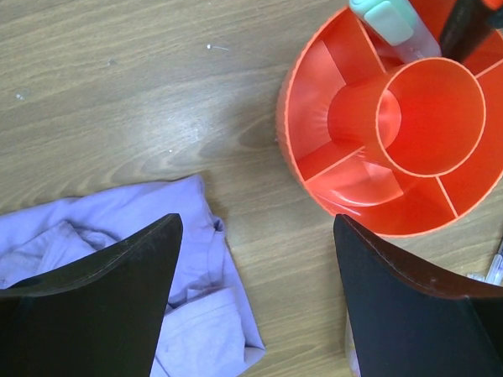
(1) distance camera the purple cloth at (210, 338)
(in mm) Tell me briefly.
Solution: The camera is 260 millimeters from the purple cloth.
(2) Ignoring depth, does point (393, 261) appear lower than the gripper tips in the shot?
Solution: Yes.
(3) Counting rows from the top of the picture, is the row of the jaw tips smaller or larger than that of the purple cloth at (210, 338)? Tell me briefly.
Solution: The row number is smaller for the jaw tips.
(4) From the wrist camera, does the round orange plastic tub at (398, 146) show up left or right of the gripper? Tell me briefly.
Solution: Right.
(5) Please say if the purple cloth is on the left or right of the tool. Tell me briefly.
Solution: The purple cloth? left.
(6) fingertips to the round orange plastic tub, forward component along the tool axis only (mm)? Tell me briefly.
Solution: Still 99 millimeters.
